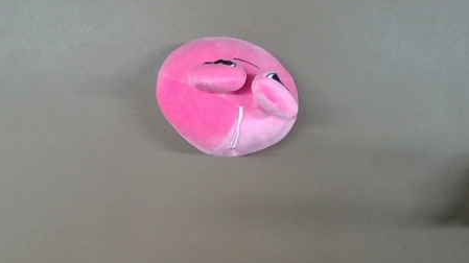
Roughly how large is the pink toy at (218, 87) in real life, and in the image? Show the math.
Actual size ≈ 17.3 cm
Endpoints: (179, 48), (274, 143)
Size in the image = √((274 - 179)² + (143 - 48)²) = 134 px
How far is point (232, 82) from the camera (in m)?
0.43
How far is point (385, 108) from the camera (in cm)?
59.1
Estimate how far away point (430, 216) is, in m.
0.63
